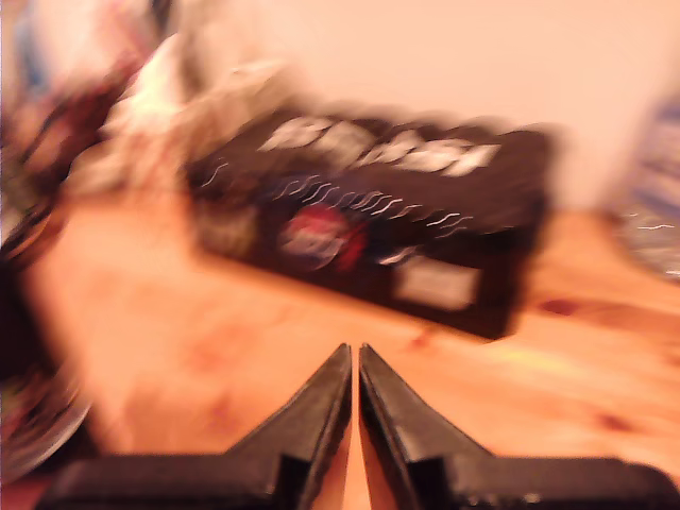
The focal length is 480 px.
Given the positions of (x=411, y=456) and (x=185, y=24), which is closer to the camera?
(x=411, y=456)

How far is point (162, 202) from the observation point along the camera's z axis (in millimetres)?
705

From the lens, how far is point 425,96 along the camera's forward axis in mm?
645

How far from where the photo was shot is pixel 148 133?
0.654m

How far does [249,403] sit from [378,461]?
33.1 cm

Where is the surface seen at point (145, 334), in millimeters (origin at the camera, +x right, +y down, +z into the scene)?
(-201, 76, 479)

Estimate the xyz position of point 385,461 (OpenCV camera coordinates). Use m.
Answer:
(0.007, 0.038, 0.089)

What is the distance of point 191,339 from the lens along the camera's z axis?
18.47 inches

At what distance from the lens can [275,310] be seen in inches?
19.63

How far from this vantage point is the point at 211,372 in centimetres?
43.4

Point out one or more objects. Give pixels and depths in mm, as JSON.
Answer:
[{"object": "multipack", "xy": [393, 222], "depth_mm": 430}]

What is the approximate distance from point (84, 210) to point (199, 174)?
0.279 metres

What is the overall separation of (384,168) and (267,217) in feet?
0.430

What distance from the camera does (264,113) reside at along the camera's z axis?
0.700 meters

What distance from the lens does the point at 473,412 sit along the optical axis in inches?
15.19

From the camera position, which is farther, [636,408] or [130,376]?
[130,376]

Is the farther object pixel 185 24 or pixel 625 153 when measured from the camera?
pixel 185 24

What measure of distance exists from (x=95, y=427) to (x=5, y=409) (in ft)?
0.195
